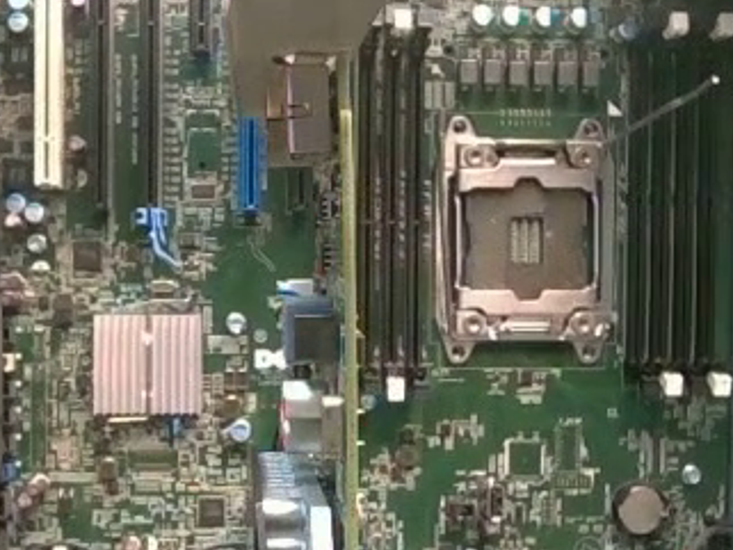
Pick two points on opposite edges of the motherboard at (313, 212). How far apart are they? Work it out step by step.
True span ≈ 30.4 cm
Opposite edges: (0, 216), (728, 207)
Span in the image = √((728 − 0)² + (216 − 207)²) = 728 px
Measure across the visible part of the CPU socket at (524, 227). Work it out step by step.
True span ≈ 8.4 cm
Opposite edges: (524, 138), (524, 341)
Span in the image = 341 − 138 = 203 px
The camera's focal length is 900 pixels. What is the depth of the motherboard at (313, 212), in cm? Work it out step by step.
Distance from the camera = focal length × true span ÷ span in the image = 900 × 30.4 ÷ 728 = 37.6 cm
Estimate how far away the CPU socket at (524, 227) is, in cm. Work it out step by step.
Distance from the camera = focal length × true span ÷ span in the image = 900 × 8.4 ÷ 203 = 37.2 cm
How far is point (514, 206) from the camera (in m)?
0.38
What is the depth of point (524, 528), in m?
0.38
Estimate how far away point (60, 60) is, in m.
0.36
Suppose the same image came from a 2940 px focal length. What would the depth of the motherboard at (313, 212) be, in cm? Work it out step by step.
Distance from the camera = focal length × true span ÷ span in the image = 2940 × 30.4 ÷ 728 = 122.8 cm
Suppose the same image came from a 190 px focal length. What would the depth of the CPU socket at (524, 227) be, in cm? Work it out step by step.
Distance from the camera = focal length × true span ÷ span in the image = 190 × 8.4 ÷ 203 = 7.9 cm
